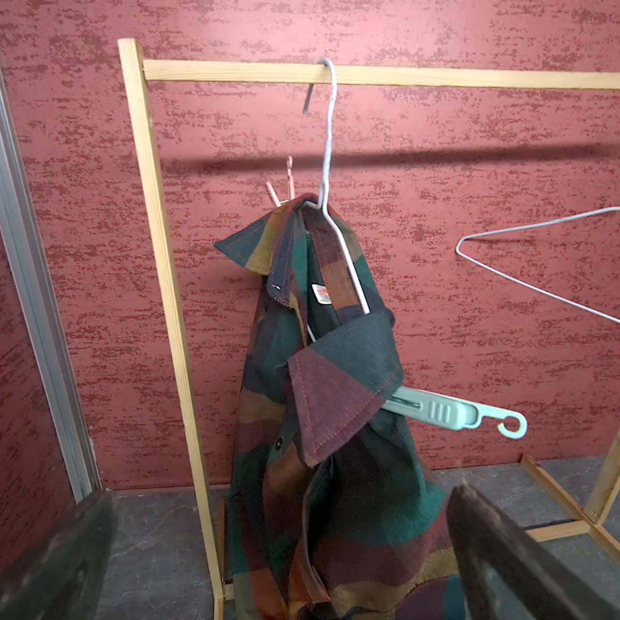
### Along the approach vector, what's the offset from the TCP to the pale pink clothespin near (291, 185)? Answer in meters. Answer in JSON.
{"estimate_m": 0.434}

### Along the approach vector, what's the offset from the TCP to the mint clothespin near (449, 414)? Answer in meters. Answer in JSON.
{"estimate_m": 0.067}

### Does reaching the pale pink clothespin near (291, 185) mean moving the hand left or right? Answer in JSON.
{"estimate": "right"}

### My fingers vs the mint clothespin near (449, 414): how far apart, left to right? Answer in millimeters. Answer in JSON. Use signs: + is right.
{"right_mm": 82}

